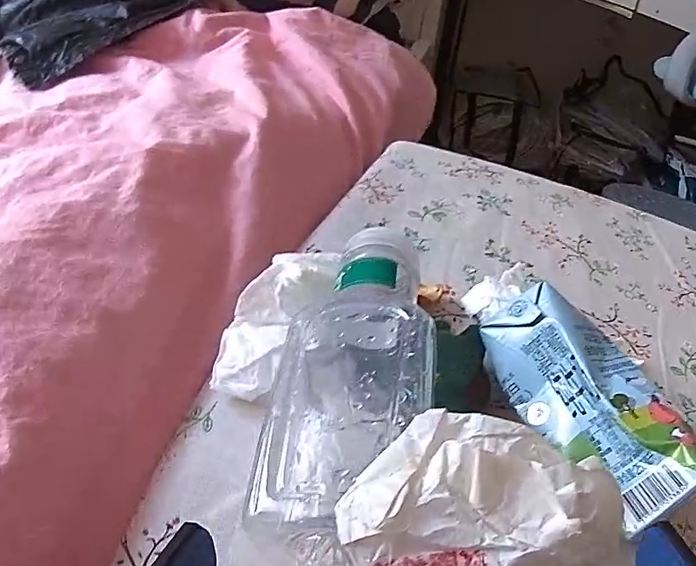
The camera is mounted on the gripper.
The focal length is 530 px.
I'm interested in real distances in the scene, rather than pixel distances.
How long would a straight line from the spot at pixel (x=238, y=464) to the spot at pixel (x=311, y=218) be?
7.7 in.
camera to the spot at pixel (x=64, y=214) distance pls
10.0 in.
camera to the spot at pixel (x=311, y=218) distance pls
14.2 in.
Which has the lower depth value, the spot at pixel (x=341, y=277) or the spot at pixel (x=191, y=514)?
The spot at pixel (x=191, y=514).
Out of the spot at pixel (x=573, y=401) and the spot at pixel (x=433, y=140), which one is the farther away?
The spot at pixel (x=433, y=140).
